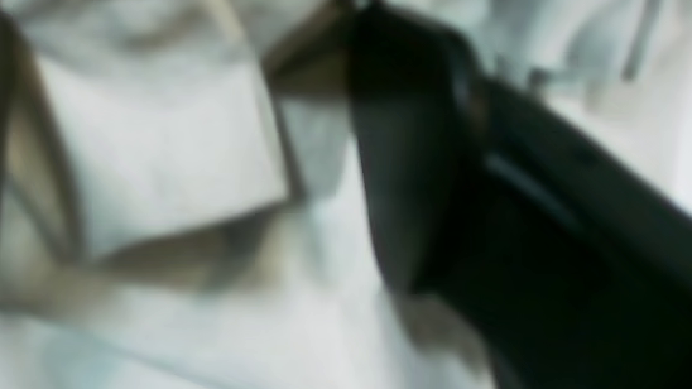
(1) Which one is closer up, pixel column 690, row 289 or pixel column 426, row 284?
Solution: pixel column 690, row 289
(2) What distance is pixel column 581, row 287 from the camera at (meters)? Number only.
Solution: 0.076
(3) depth from camera for pixel column 613, row 245
I need it in meters. Number only.
Solution: 0.072
(4) i need the depth for pixel column 446, row 205
I need it in meters. Number only.
Solution: 0.086
(5) Report the depth value at pixel column 595, row 186. I need it in meters. Number only.
Solution: 0.076
(6) Along the viewing direction, how far away is pixel column 656, row 220 (meters)? Number only.
Solution: 0.073
